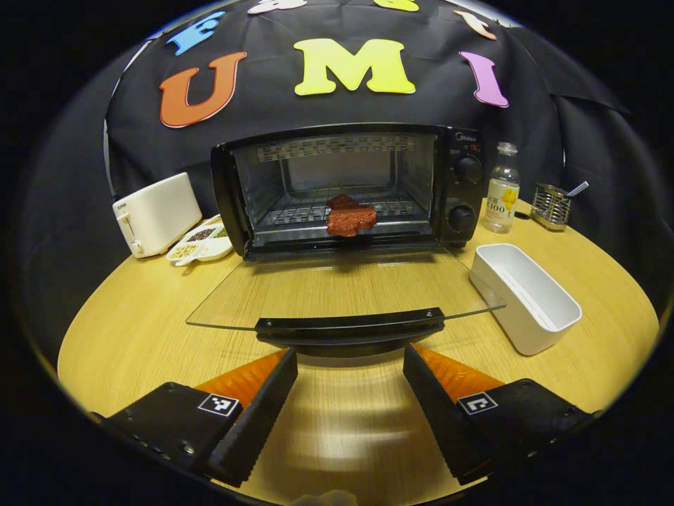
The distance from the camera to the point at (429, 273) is 25 centimetres.
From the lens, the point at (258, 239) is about 30 centimetres away.
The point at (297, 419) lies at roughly 12 centimetres from the camera.
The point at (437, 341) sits 17 centimetres from the camera.
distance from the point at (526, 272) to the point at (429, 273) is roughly 12 centimetres
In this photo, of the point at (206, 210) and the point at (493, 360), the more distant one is the point at (206, 210).
